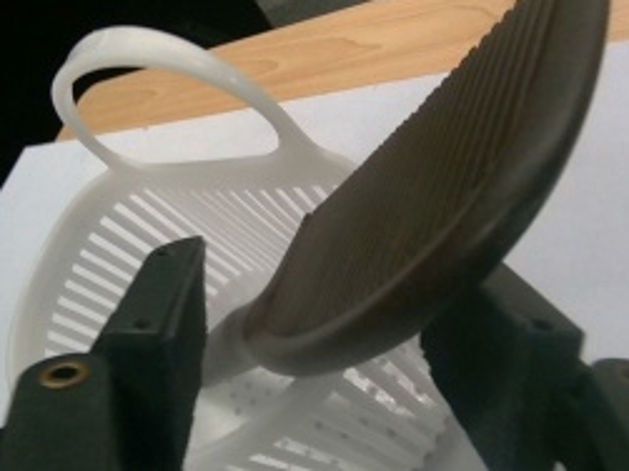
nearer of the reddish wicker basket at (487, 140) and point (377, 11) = can't see any reddish wicker basket
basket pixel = (101, 266)
